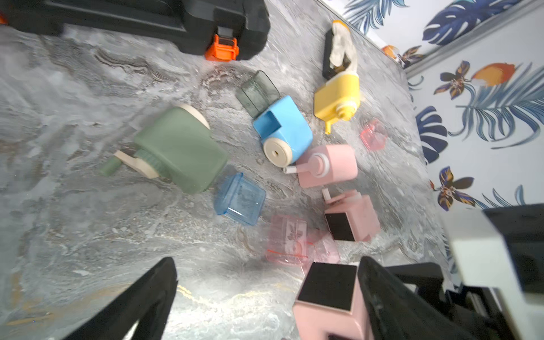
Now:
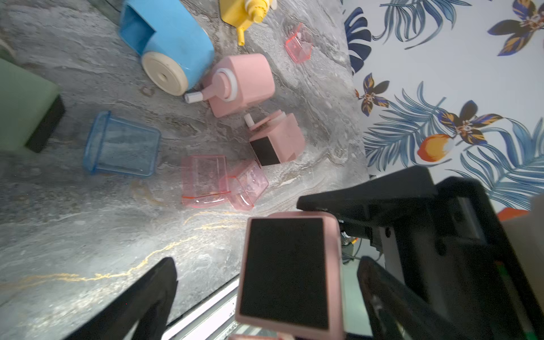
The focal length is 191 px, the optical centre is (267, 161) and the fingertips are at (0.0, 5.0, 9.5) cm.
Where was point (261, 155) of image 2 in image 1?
[334, 229]
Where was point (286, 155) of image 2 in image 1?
[362, 235]
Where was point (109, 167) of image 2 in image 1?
[233, 212]
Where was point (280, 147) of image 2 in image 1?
[357, 225]
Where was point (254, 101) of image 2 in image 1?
[340, 180]
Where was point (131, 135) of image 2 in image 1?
[249, 191]
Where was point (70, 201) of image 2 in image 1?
[201, 230]
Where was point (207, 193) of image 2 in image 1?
[285, 253]
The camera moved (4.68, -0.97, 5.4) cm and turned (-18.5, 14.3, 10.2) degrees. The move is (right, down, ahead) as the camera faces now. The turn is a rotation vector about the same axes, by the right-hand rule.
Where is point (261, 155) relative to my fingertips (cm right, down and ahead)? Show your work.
Same point in image 1: (334, 229)
Lens distortion: small
With the camera's turn undone = (334, 229) rotated by (18.5, -14.3, -10.2) degrees = (286, 155)
Parallax in x = 286 - 261 = 25 px
Pixels from centre = 286 - 267 = 19 px
Depth = (focal length · move right - pixels from centre · move ahead) / parallax = (191 · 4.68 - 19 · 5.4) / 25 = (893.88 - 102.6) / 25 = 791.28 / 25 = 31.7 cm
Right of the camera = (x - centre x) · depth / focal length = (261 - 267) · 31.7 / 191 = -1.0 cm
Down from the camera = (y - centre y) · depth / focal length = (155 - 161) · 31.7 / 191 = -1.0 cm
Offset = (right, down, depth) - fingertips = (-1.0, -1.0, 31.7) - (0.0, 5.0, 9.5) = (-1.0, -6.0, 22.2) cm
Would closing now pinch that exact spot? no
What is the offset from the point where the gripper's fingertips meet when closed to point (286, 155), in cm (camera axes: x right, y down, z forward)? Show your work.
Same point in image 1: (362, 235)
Lens distortion: small
With the camera's turn undone = (362, 235) rotated by (18.5, -14.3, -10.2) degrees = (309, 155)
Parallax in x = 309 - 286 = 23 px
Pixels from centre = 309 - 267 = 42 px
Depth = (focal length · move right - pixels from centre · move ahead) / parallax = (191 · 4.68 - 42 · 5.4) / 23 = (893.88 - 226.8) / 23 = 667.08 / 23 = 29.0 cm
Right of the camera = (x - centre x) · depth / focal length = (286 - 267) · 29.0 / 191 = 2.9 cm
Down from the camera = (y - centre y) · depth / focal length = (155 - 161) · 29.0 / 191 = -0.9 cm
Offset = (right, down, depth) - fingertips = (2.9, -0.9, 29.0) - (0.0, 5.0, 9.5) = (2.9, -5.9, 19.5) cm
Would closing now pinch that exact spot? no
